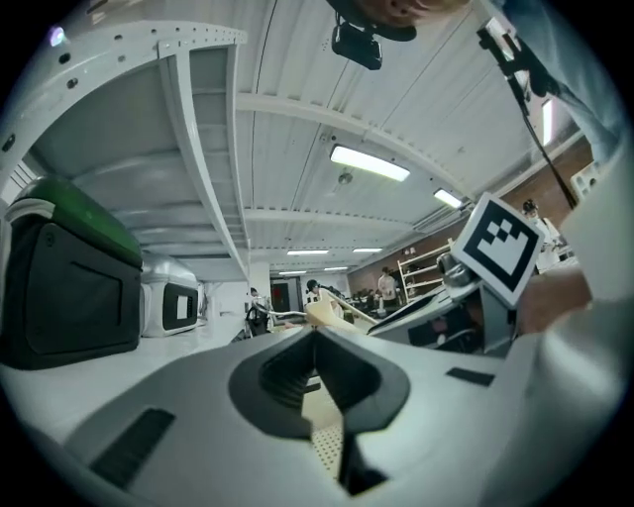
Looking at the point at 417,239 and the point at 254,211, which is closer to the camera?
the point at 254,211

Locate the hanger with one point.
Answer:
[326, 315]

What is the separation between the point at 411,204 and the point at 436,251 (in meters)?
1.69

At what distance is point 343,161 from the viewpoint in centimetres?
149.9

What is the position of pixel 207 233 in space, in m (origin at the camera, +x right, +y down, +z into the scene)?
(-0.475, -0.095, 0.566)

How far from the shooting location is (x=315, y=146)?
162.3cm

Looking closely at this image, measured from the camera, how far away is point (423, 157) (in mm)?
1643

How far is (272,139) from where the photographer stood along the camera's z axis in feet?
4.74

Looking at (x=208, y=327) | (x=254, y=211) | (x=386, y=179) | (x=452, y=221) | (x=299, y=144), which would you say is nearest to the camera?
(x=208, y=327)

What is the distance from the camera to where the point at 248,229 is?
128.51 inches

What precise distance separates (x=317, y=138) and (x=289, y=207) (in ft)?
4.73

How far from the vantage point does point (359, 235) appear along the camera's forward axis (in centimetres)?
441.2

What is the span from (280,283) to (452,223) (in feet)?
19.85

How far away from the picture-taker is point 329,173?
6.897 feet

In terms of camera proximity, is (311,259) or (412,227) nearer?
(412,227)

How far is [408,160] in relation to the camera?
6.231 ft

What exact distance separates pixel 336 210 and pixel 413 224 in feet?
9.35

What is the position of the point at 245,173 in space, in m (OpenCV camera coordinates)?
(-0.999, -1.146, 1.837)
